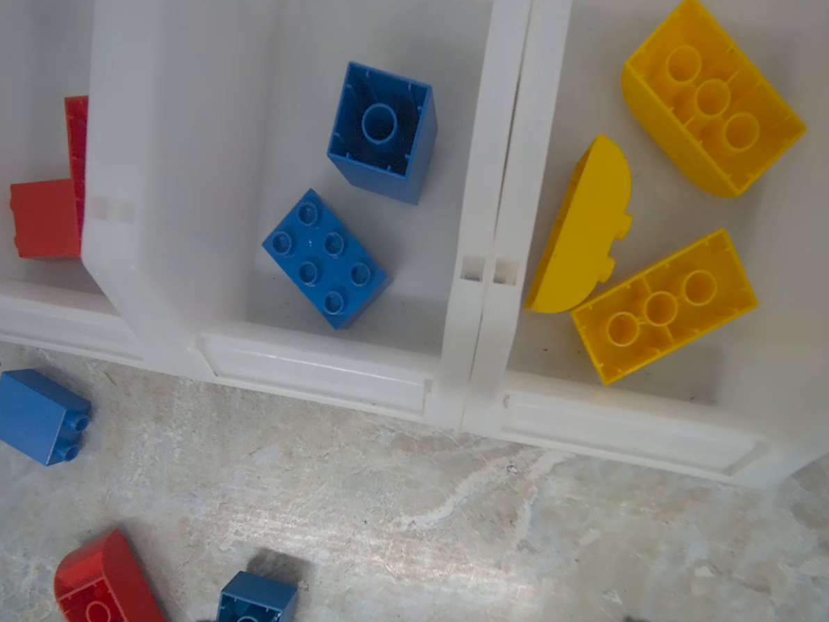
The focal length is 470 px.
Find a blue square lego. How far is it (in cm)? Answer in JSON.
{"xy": [328, 264], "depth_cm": 20.1}
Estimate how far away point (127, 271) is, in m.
0.153
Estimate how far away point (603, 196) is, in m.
0.175
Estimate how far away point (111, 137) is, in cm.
14.8
